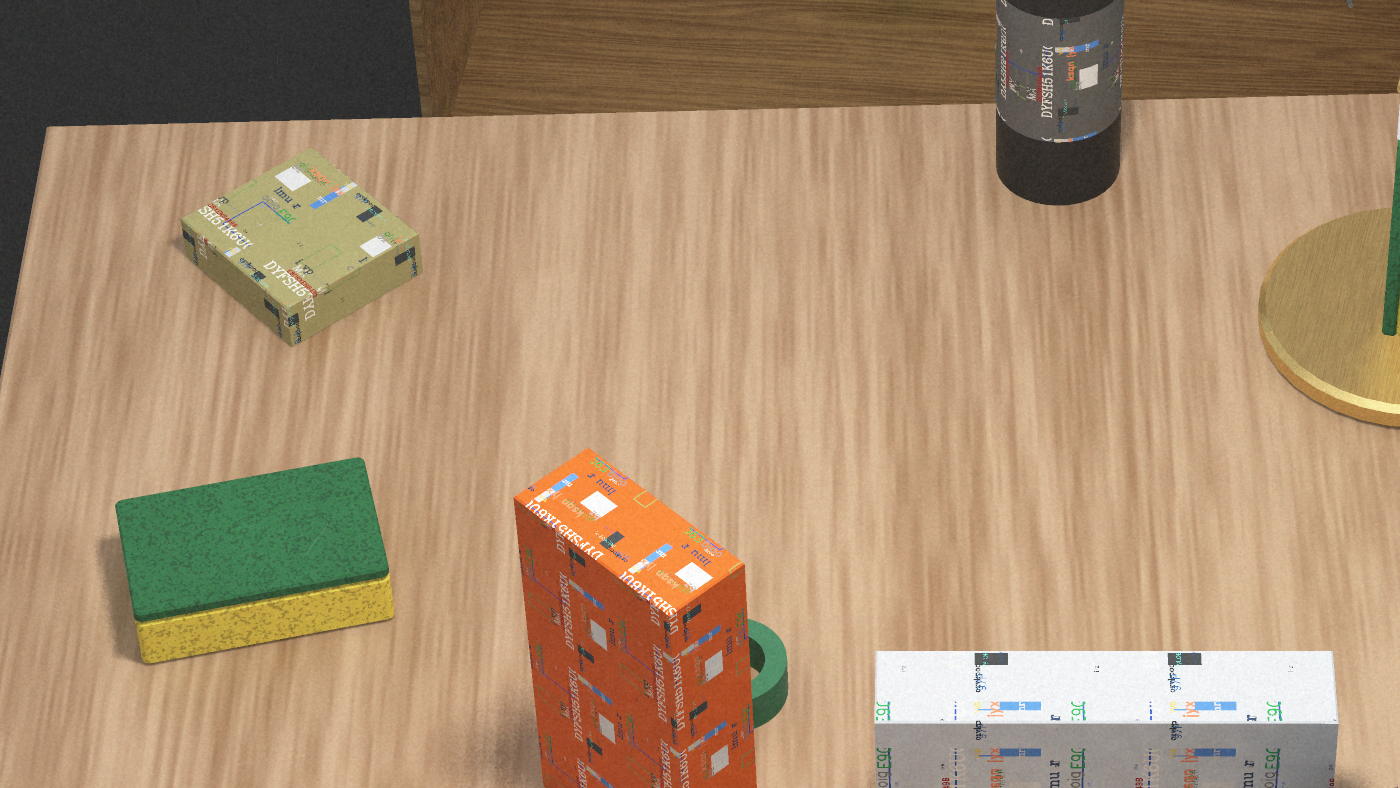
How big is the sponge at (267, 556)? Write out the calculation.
Real span ≈ 11.2 cm
Opposite edges: (128, 582), (381, 536)
Span in pixels = √((381 - 128)² + (582 - 536)²) = 257 px
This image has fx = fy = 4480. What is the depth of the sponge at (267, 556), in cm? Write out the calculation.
Depth = focal length · real span / span in pixels = 4480 · 11.2 / 257 = 195.2 cm
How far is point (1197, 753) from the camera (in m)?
1.81
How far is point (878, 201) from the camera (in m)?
2.16
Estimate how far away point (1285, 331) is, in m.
2.06
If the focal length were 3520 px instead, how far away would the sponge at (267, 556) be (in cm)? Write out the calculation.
Depth = focal length · real span / span in pixels = 3520 · 11.2 / 257 = 153.4 cm
